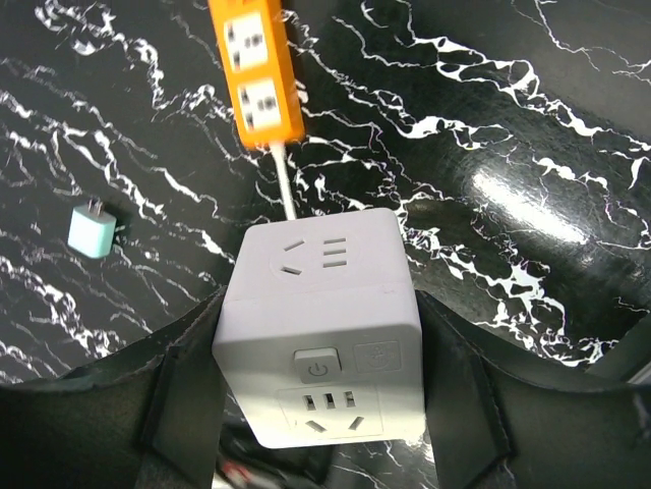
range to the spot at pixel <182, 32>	36.4cm
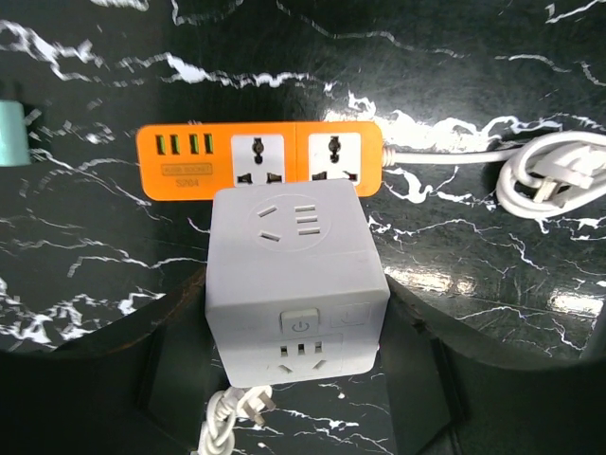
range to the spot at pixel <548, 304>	30.3cm
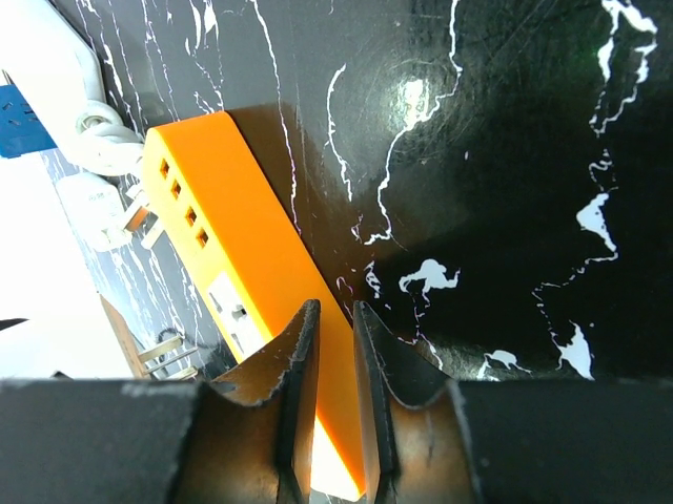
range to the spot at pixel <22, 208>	61.8cm
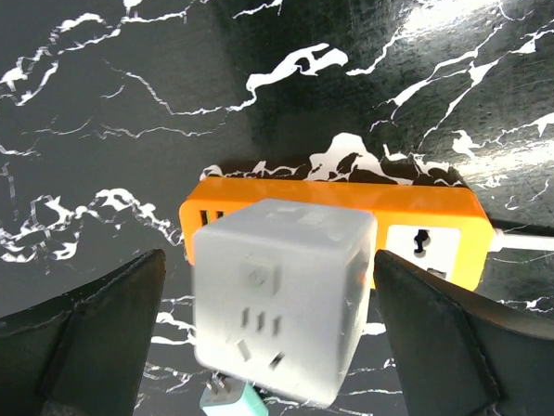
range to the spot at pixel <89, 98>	21.1cm
